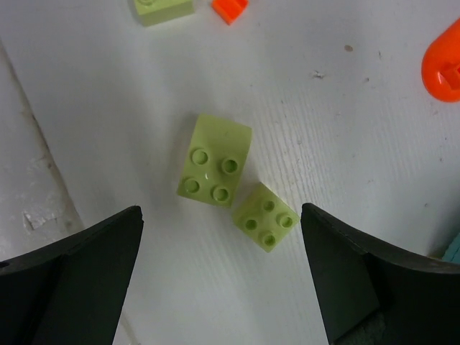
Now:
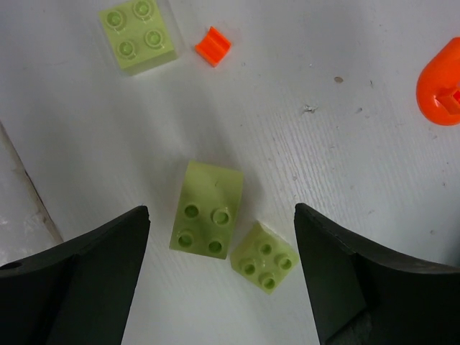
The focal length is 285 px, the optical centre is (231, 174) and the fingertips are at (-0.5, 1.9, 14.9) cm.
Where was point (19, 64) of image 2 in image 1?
[33, 4]
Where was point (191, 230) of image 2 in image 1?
[199, 177]
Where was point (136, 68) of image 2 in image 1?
[153, 18]
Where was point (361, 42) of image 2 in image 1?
[373, 12]
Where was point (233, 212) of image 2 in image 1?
[241, 162]
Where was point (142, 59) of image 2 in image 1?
[159, 7]
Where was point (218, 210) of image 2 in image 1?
[227, 158]
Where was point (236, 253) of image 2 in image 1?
[238, 210]
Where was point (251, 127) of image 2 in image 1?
[261, 88]
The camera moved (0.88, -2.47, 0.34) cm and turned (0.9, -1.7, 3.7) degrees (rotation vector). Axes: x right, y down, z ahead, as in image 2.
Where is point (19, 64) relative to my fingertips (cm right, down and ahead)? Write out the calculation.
In image 1: (33, 4)
Lens distortion: small
Without the rotation = (33, 4) rotated by (-0.9, 1.7, -3.7) degrees = (37, 26)
Disparity in y = 26 - 64 = -38 px
Pixels from centre = 26 - 174 = -148 px
Depth = (focal length * move down - pixels from centre * move ahead) / disparity = (285 * (-2.47) - (-148) * 0.34) / (-38) = (-703.95 - (-50.32)) / (-38) = -653.63 / (-38) = 17.2 cm
Right of the camera ≈ -13.0 cm
Down from the camera ≈ -6.7 cm
From the fingertips = (right, down, depth) - fingertips = (-13.0, -6.7, 17.2) - (-0.5, 1.9, 14.9) = (-12.5, -8.6, 2.3) cm
Would closing now pinch that exact spot? no
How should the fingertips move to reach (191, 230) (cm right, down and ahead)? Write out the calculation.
In image 1: (199, 177)
Lens distortion: small
Without the rotation = (199, 177) rotated by (-0.9, 1.7, -3.7) degrees = (208, 183)
Disparity in y = 183 - 230 = -47 px
Pixels from centre = 183 - 174 = 9 px
Depth = (focal length * move down - pixels from centre * move ahead) / disparity = (285 * (-2.47) - 9 * 0.34) / (-47) = (-703.95 - 3.06) / (-47) = -707.01 / (-47) = 15.0 cm
Right of the camera = (x - centre x) * depth / focal length = (191 - 231) * 15.0 / 285 = -2.1 cm
Down from the camera = (y - centre y) * depth / focal length = (230 - 174) * 15.0 / 285 = 2.9 cm
From the fingertips = (right, down, depth) - fingertips = (-2.1, 2.9, 15.0) - (-0.5, 1.9, 14.9) = (-1.6, 1.0, 0.1) cm
Would closing now pinch that exact spot? yes
